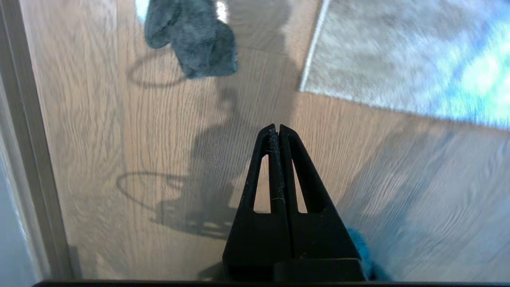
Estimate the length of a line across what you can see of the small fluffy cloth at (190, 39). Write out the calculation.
True size ≈ 12.0 cm
Edge pixels: (146, 39), (234, 39)
Size in the image = 234 − 146 = 88 px
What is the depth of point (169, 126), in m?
0.448
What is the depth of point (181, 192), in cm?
52.2
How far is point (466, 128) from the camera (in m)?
0.523
